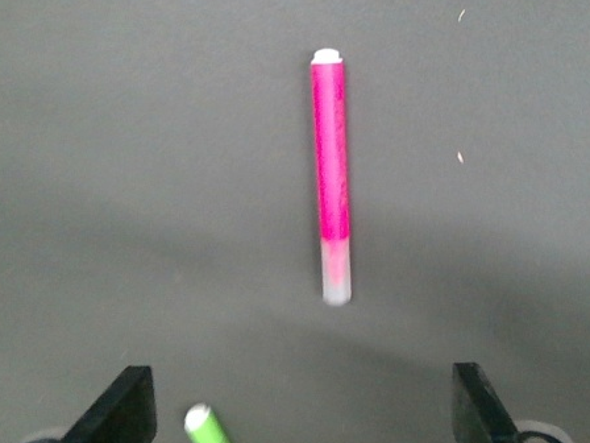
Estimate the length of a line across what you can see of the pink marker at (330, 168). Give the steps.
Real span ≈ 13.8 cm
Edge pixels: (327, 49), (335, 304)
Apparent span = √((335 - 327)² + (304 - 49)²) = 255 px
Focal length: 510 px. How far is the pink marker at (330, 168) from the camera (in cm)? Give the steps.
Depth = focal length · real span / apparent span = 510 · 13.8 / 255 = 27.6 cm
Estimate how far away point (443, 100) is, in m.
0.27
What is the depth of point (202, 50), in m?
0.26
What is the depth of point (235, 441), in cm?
31.6
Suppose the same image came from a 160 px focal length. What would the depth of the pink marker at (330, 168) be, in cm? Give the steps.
Depth = focal length · real span / apparent span = 160 · 13.8 / 255 = 8.7 cm
